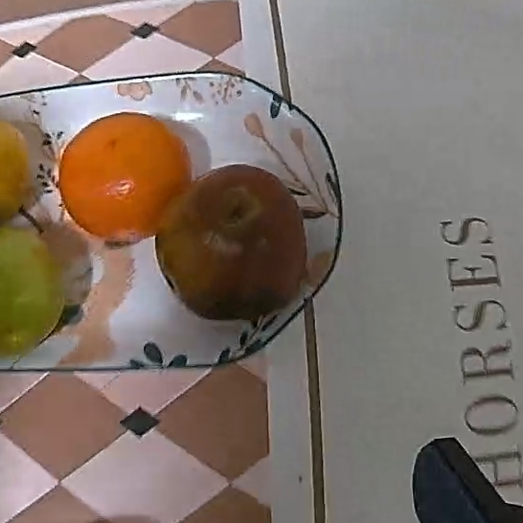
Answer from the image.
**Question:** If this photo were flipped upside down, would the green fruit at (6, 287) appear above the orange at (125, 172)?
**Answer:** Yes.

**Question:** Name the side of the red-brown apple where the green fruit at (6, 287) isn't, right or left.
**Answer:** Right.

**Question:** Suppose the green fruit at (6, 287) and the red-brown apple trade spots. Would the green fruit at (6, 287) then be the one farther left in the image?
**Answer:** No.

